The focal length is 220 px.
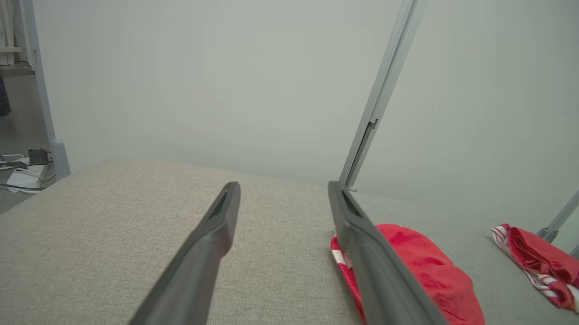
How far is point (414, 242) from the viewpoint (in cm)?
30.3

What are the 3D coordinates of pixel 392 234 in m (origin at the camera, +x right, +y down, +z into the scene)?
(0.142, 0.086, 0.303)

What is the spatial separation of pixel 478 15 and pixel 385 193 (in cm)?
62.5

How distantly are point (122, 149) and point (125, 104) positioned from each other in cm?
15.5

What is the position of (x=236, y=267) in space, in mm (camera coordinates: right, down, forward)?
(-61, 110, 253)

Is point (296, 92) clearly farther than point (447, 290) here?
Yes

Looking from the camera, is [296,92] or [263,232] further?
[296,92]

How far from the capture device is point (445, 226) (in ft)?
1.47

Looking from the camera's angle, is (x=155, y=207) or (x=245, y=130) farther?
(x=245, y=130)

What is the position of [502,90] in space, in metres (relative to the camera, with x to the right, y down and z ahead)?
(0.701, -0.269, 0.698)

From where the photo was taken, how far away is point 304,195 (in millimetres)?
447

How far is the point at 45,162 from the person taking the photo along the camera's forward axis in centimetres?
92.3

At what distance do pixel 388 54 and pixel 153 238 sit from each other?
2.412ft

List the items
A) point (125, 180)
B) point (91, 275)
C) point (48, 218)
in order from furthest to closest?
point (125, 180) > point (48, 218) > point (91, 275)

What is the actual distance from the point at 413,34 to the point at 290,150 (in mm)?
504

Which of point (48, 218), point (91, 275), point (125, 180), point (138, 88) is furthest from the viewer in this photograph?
point (138, 88)

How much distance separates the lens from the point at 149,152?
73.6 centimetres

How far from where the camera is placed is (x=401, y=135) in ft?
2.51

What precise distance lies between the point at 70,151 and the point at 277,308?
2.994 feet

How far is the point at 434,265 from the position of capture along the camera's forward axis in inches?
10.22

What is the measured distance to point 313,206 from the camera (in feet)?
1.34

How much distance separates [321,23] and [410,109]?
394mm

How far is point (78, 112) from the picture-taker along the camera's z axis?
669 millimetres
